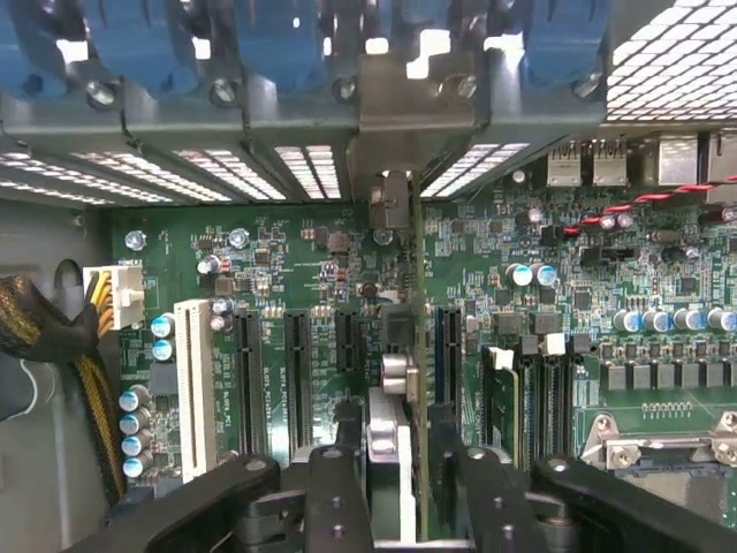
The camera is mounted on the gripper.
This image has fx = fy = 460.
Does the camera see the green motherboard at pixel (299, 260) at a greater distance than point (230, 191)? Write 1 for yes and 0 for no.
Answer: 1
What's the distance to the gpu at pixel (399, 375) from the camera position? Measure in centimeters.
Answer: 13.1 centimeters.
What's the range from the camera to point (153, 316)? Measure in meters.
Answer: 0.186 meters.
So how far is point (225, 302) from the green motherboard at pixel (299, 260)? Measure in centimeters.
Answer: 3.4 centimeters.
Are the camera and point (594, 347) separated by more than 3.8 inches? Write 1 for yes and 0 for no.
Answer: 1
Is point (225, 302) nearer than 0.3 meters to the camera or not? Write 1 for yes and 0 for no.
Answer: 1
